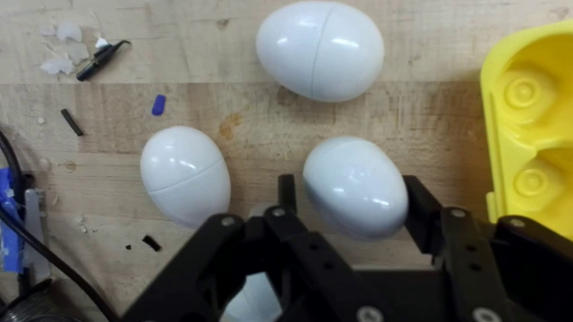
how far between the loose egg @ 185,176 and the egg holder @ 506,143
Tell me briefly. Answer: The loose egg @ 185,176 and the egg holder @ 506,143 sit about 6.0 in from each other.
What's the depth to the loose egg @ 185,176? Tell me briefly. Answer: The loose egg @ 185,176 sits 6.8 in from the camera.
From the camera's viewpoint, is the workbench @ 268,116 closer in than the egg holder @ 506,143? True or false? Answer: False.
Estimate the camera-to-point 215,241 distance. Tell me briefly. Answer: Along the camera's viewing axis, point 215,241 is 4.1 in out.
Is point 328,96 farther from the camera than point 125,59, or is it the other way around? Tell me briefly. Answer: Out of point 328,96 and point 125,59, the one further from the camera is point 125,59.
